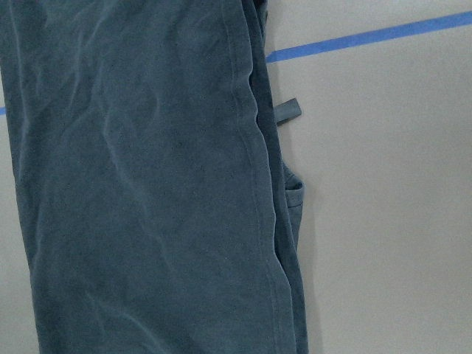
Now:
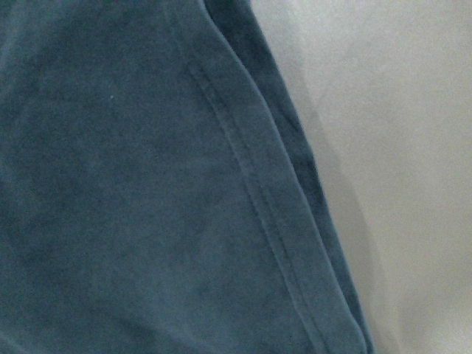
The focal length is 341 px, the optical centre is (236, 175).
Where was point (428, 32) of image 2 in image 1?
[376, 283]
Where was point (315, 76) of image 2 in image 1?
[320, 282]
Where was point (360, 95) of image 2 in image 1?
[337, 298]
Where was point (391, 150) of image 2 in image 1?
[345, 327]
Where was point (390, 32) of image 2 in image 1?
[358, 276]
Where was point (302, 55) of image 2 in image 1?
[316, 270]
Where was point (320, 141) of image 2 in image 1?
[315, 310]
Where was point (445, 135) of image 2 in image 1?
[371, 330]
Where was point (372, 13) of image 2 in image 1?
[353, 265]
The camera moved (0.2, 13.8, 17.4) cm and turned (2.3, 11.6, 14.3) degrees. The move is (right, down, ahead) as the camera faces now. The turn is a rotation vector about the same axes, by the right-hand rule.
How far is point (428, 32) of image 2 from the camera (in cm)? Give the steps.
Same point in image 1: (376, 283)
Lens distortion: small
Corrected for the turn = (376, 283) rotated by (-2.3, -11.6, -14.3) degrees = (324, 263)
Parallax in y = 263 - 32 = 231 px
Pixels from centre = 263 - 175 = 88 px
Depth = (focal length * move down - pixels from centre * move ahead) / parallax = (341 * 13.8 - 88 * 17.4) / 231 = (4705.8 - 1531.2) / 231 = 3174.6 / 231 = 13.7 cm
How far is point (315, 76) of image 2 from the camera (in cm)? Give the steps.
Same point in image 1: (320, 282)
Lens distortion: small
Corrected for the turn = (320, 282) rotated by (-2.3, -11.6, -14.3) degrees = (275, 278)
Parallax in y = 278 - 76 = 202 px
Pixels from centre = 278 - 175 = 103 px
Depth = (focal length * move down - pixels from centre * move ahead) / parallax = (341 * 13.8 - 103 * 17.4) / 202 = (4705.8 - 1792.2) / 202 = 2913.6 / 202 = 14.4 cm
